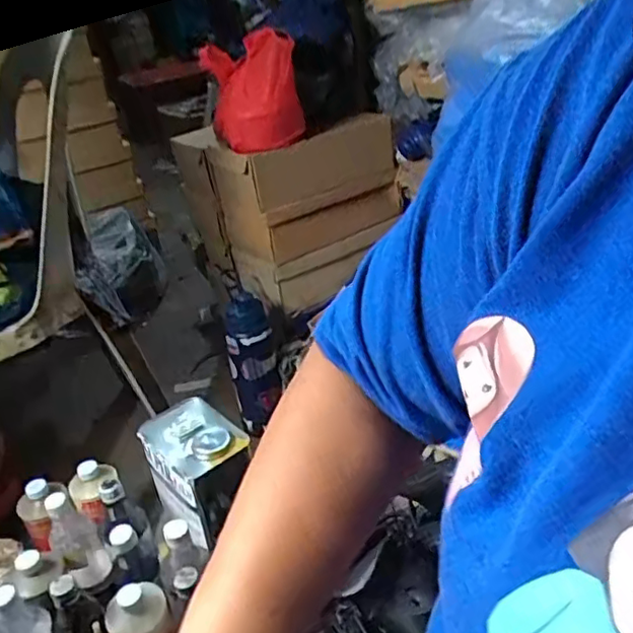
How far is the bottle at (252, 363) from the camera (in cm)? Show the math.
Edges: (237, 292), (260, 434)
True span ≈ 27.0 cm
Span in the image = √((260 - 237)² + (434 - 292)²) = 144 px
Focal length ≈ 610 px
Distance from the camera = focal length × true span / span in the image = 610 × 27.0 / 144 = 114.4 cm
